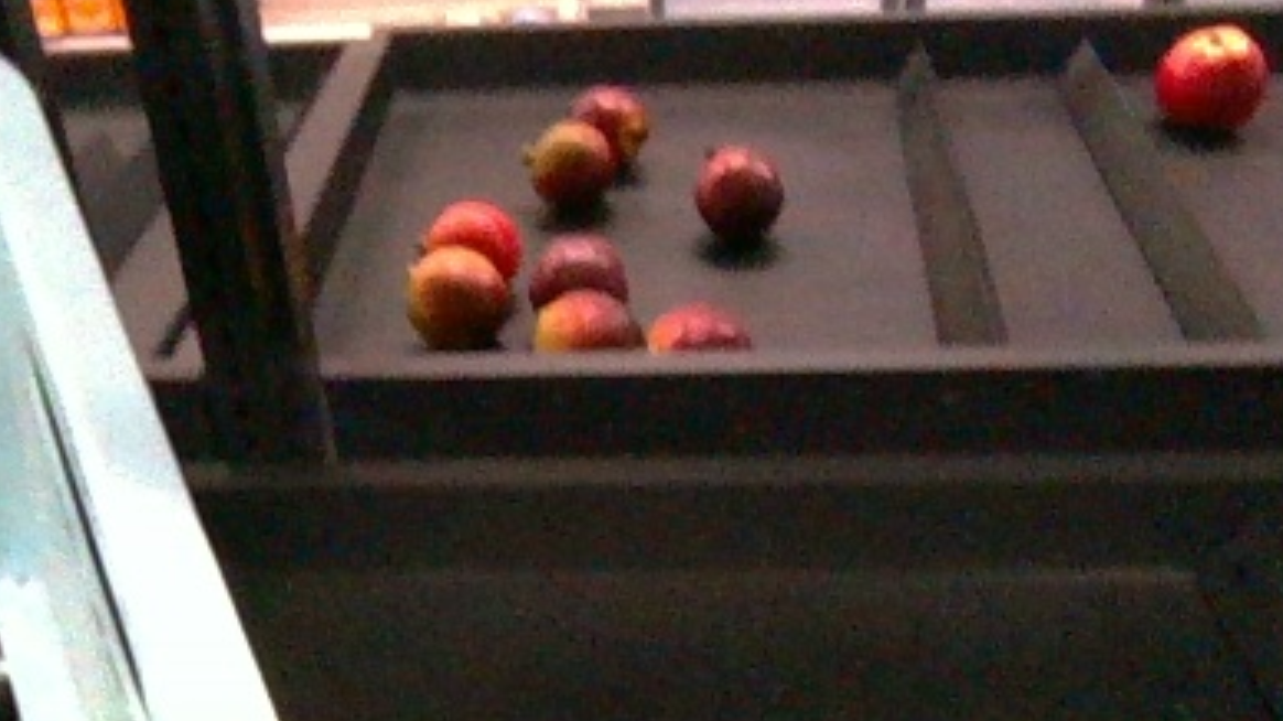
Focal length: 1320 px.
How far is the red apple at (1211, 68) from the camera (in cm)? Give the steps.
True size ≈ 9.2 cm
Edge pixels: (1211, 28), (1211, 130)
Size in pixels = 130 - 28 = 102 px
Depth = focal length · true size / size in pixels = 1320 · 9.2 / 102 = 119.1 cm
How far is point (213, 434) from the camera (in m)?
0.811
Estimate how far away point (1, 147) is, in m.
0.307
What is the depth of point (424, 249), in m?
1.047
